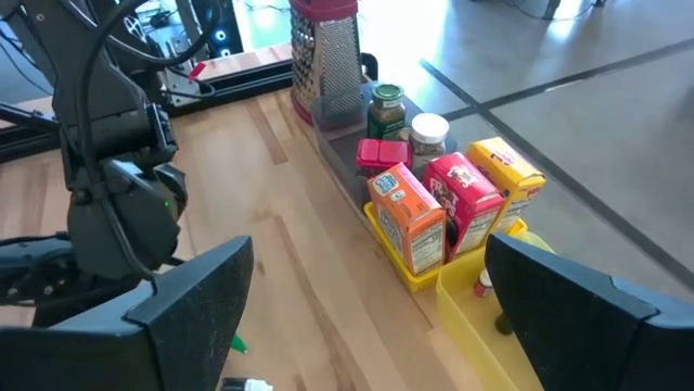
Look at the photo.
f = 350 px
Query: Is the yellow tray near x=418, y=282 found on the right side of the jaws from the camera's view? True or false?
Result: true
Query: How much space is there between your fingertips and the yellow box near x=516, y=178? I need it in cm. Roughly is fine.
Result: 28 cm
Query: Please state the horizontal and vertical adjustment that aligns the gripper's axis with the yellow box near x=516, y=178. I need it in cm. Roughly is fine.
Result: 15 cm right; 5 cm down
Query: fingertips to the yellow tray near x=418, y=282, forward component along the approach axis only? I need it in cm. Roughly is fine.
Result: 21 cm
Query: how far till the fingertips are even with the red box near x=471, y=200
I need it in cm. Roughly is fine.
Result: 21 cm
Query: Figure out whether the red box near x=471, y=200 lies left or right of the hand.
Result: right
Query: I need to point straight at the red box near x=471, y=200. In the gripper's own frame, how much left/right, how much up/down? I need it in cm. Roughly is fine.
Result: 11 cm right; 7 cm down
